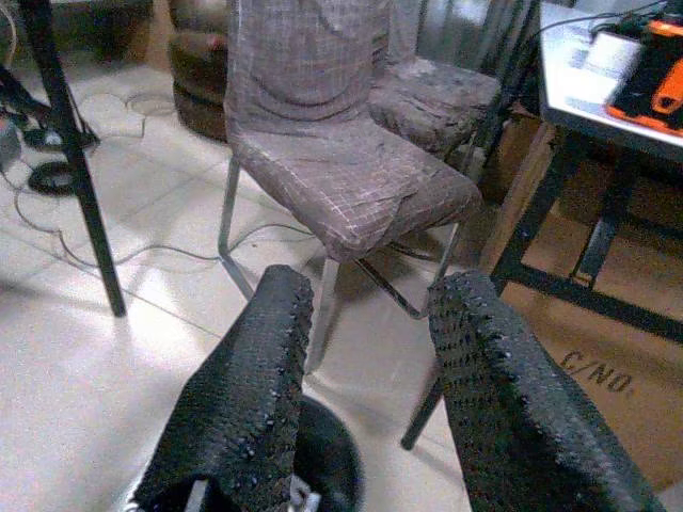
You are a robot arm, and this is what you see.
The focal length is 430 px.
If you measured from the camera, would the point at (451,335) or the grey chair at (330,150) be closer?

The point at (451,335), by the look of it.

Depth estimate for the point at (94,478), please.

About 71.4 centimeters from the camera.

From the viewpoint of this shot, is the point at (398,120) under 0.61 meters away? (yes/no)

No.

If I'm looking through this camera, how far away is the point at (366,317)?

About 108.6 centimeters from the camera.

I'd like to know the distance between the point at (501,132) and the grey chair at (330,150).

Just about 79.4 centimeters.

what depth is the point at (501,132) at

141.1 centimeters.

